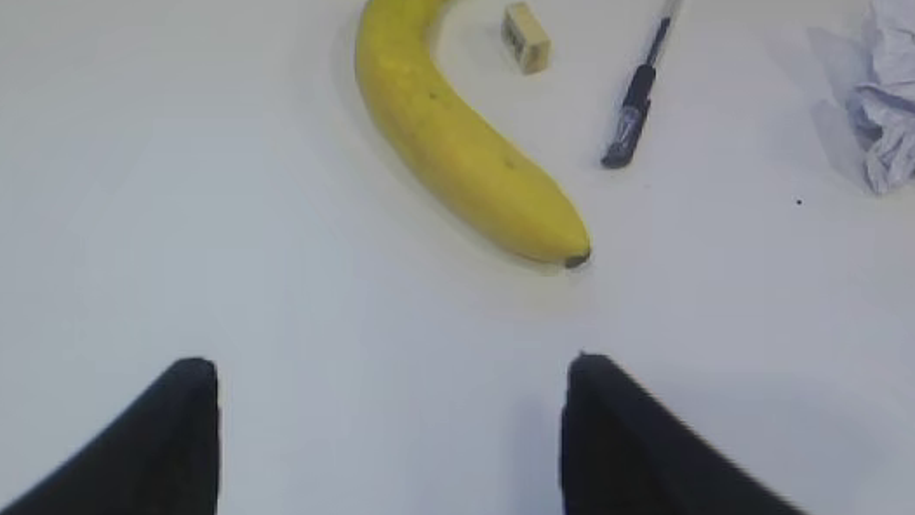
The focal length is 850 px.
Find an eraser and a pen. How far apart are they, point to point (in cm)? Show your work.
Eraser: at (526, 39), depth: about 44.0 cm
Pen: at (635, 107), depth: about 43.0 cm
Offset in the image plane: about 6.4 cm
Depth offset = 44.0 - 43.0 = 1.0 cm
Distance = sqrt(offset in the image plane^2 + depth offset^2) = sqrt(6.4^2 + 1.0^2) = 6.5 cm
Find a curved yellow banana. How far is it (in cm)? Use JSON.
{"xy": [465, 160], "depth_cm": 37.7}
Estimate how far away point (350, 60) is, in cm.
46.4
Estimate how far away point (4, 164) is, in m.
0.427
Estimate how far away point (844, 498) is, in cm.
32.7
